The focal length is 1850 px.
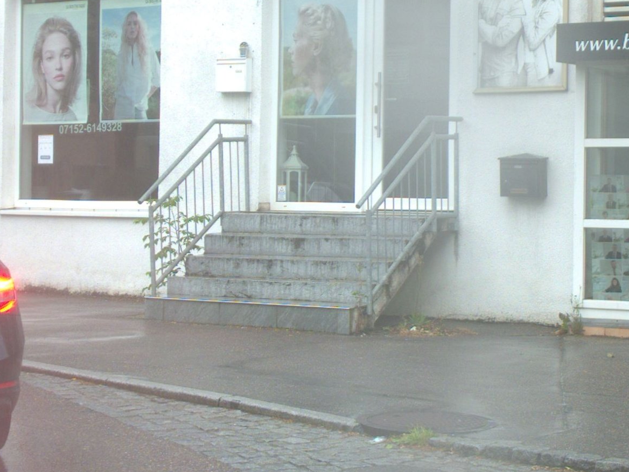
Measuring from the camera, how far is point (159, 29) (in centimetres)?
1867

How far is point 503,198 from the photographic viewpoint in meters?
16.3

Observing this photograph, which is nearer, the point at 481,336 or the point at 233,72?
the point at 481,336

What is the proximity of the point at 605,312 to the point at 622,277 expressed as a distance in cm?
35

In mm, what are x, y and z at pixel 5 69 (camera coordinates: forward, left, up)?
(19591, 3302, 1761)

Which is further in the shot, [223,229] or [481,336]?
[223,229]

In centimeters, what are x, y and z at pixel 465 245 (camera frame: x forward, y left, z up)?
(1649, -134, -9)

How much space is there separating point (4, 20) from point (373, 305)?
650 cm

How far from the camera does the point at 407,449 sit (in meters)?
9.97

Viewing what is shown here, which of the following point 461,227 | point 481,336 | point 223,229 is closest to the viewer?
point 481,336

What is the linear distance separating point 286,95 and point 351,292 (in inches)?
116

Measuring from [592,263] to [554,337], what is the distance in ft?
2.27

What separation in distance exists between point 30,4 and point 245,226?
13.6ft

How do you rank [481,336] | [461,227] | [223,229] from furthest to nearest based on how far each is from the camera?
[223,229] → [461,227] → [481,336]

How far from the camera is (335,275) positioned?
15.9 m

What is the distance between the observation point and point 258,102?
17.8 metres

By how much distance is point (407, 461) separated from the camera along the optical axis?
953cm

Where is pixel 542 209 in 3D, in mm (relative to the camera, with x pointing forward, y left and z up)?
(16104, -1972, 231)

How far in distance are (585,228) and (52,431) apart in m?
6.86

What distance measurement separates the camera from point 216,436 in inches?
402

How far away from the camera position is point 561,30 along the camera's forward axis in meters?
15.9

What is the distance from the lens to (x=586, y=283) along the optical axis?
15.8 m

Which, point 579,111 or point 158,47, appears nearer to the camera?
point 579,111
